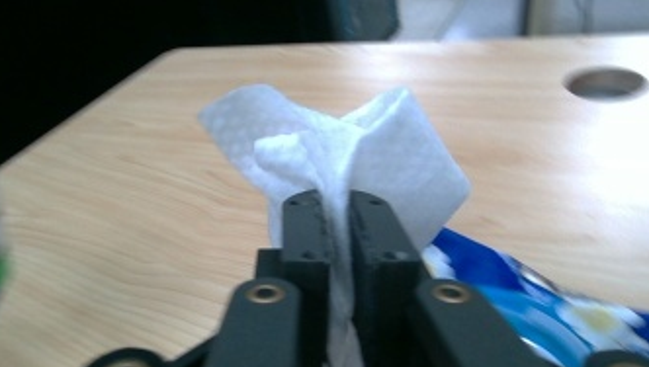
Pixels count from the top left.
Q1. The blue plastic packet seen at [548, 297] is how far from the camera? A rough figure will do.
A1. Relative to the camera, the blue plastic packet seen at [548, 297] sits at a depth of 7 in.

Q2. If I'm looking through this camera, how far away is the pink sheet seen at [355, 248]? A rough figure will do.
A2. I can't see the pink sheet here.

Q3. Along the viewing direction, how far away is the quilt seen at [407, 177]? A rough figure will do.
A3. I don't see the quilt anywhere in the frame.

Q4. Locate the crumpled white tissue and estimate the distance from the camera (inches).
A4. [393, 151], 5 in

